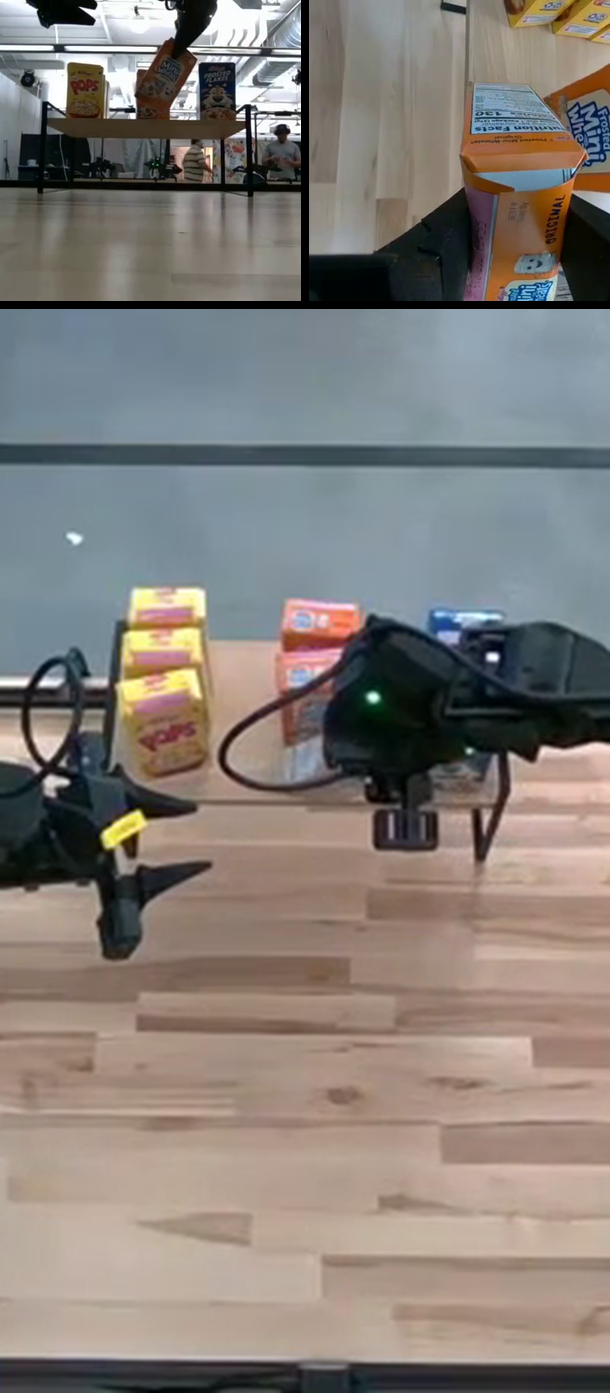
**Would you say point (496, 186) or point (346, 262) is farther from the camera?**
In terms of distance to the camera, between point (496, 186) and point (346, 262) the larger belongs to point (496, 186).

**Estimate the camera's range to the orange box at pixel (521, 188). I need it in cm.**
In this image, the depth of the orange box at pixel (521, 188) is roughly 7.4 cm.

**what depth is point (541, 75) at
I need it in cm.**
Point (541, 75) has a depth from the camera of 25.0 cm.

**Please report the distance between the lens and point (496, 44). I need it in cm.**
As far as I can tell, point (496, 44) is 24.2 cm from the camera.

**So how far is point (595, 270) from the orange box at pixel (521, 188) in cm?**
The distance of point (595, 270) from the orange box at pixel (521, 188) is about 2.8 cm.

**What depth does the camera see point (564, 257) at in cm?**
As far as I can tell, point (564, 257) is 8.6 cm from the camera.

